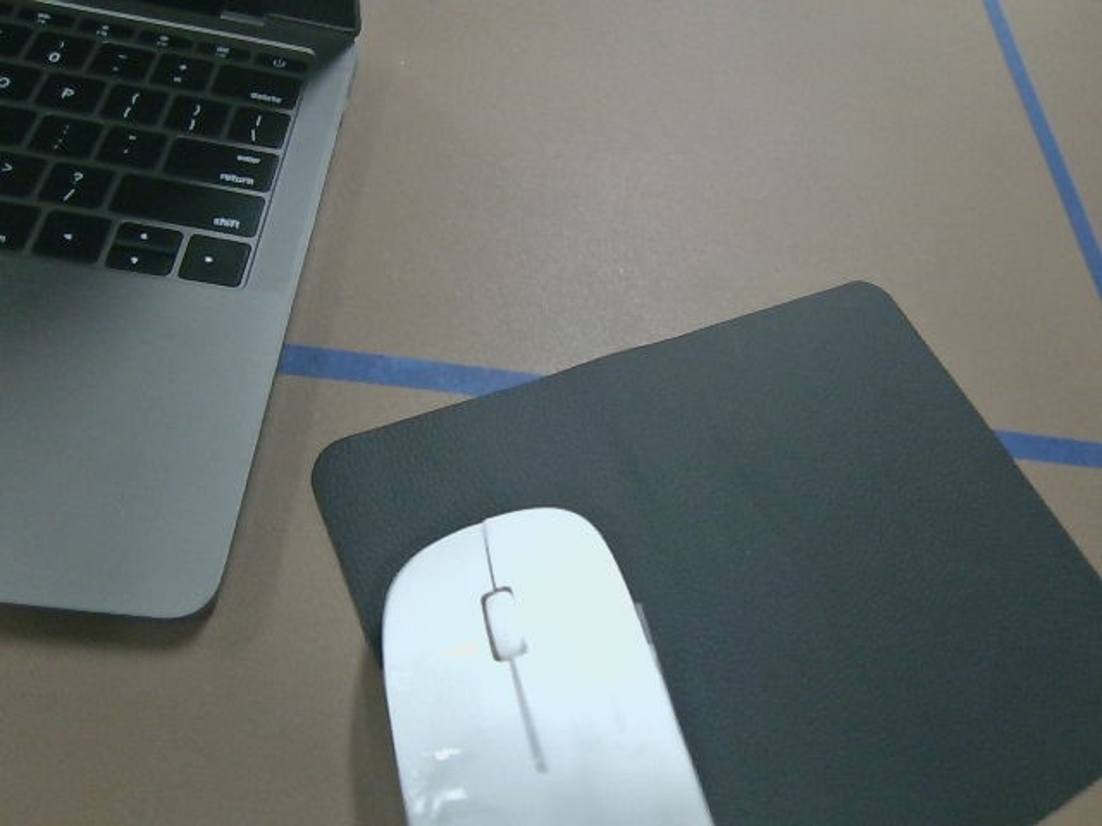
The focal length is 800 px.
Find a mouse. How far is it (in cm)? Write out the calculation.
Pixel: (534, 718)
Edge pixels: (388, 707), (656, 660)
Span in pixels = √((656 - 388)² + (707 - 660)²) = 272 px
Physical span ≈ 5.7 cm
Distance from the camera = focal length · physical span / span in pixels = 800 · 5.7 / 272 = 16.8 cm
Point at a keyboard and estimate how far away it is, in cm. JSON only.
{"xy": [143, 136], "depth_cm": 24.3}
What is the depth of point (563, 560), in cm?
18.8
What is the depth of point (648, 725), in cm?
16.2
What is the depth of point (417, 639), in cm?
17.7
